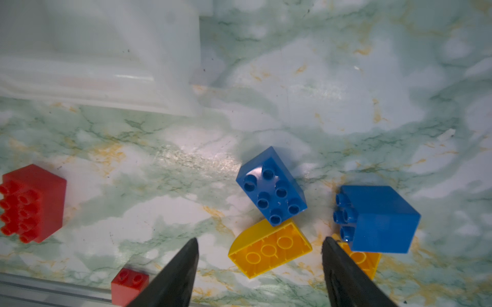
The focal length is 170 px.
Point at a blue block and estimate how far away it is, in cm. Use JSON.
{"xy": [378, 220], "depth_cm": 11.1}
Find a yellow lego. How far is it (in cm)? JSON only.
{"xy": [265, 246], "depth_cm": 14.5}
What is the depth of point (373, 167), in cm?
13.2
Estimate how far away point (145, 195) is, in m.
0.16
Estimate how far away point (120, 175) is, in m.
0.15
